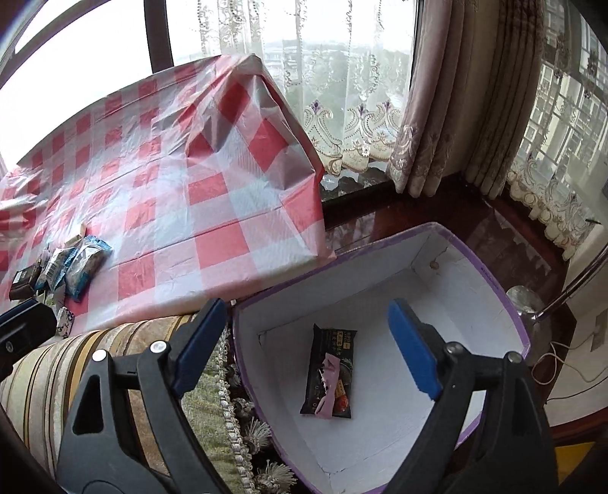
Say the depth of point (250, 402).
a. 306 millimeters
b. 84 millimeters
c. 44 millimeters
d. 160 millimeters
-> d
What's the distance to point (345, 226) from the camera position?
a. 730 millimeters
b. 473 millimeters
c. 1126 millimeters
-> c
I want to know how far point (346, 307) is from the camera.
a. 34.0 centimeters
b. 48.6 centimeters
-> a
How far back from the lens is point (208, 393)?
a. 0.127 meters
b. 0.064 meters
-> a
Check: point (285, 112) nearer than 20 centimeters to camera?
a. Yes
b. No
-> b
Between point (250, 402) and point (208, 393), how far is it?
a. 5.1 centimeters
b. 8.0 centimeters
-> a
